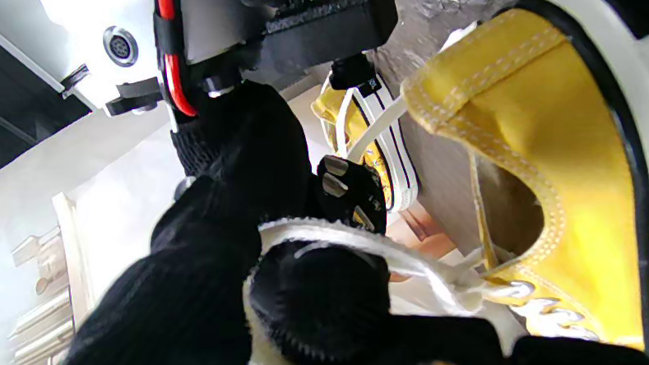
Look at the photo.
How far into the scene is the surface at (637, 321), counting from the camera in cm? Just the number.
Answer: 13.0
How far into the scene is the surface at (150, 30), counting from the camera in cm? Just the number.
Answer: 14.7
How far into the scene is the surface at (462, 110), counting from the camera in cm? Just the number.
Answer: 10.5
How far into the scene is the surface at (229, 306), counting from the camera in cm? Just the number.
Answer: 6.8
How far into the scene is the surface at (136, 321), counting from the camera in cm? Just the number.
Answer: 6.1
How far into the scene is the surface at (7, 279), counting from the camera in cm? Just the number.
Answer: 80.4
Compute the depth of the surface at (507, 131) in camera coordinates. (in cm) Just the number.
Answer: 10.4
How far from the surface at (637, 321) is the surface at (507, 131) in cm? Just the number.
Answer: 8.0
